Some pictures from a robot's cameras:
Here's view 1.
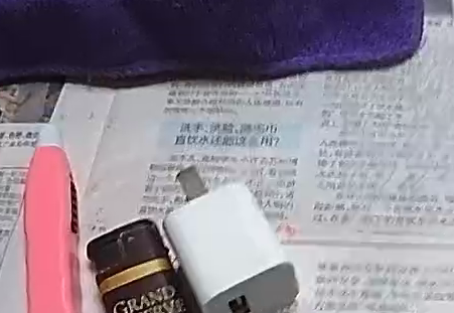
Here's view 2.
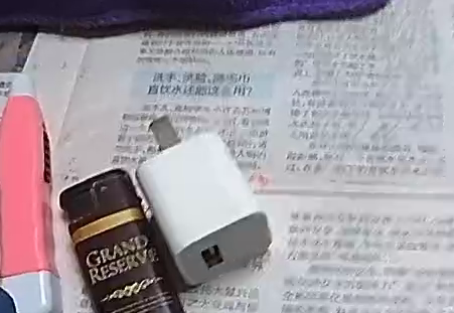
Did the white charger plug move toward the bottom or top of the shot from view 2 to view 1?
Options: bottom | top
bottom
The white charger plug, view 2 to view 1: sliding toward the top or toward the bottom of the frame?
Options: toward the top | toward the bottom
toward the bottom
